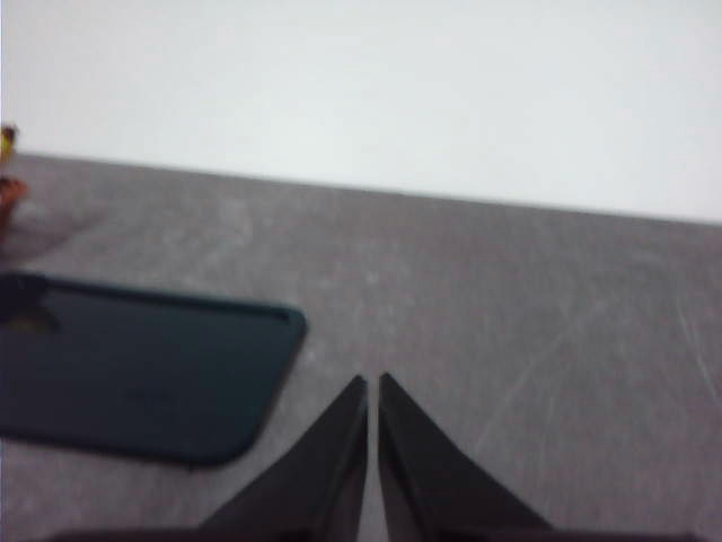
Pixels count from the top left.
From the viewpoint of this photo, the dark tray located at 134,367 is 337 mm away.
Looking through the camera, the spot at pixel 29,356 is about 341 mm away.
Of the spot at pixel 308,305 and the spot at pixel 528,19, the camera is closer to the spot at pixel 308,305.
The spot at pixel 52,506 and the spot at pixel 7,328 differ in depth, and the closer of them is the spot at pixel 52,506.
